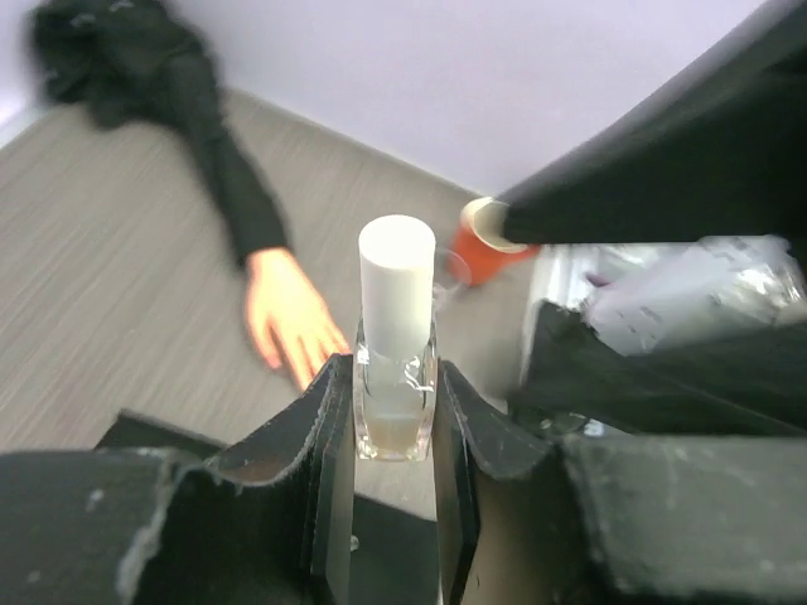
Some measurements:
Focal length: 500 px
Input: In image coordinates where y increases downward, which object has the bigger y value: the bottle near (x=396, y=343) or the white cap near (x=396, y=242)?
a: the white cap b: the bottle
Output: b
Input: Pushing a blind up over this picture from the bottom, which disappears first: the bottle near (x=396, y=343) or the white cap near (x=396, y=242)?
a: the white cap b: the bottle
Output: b
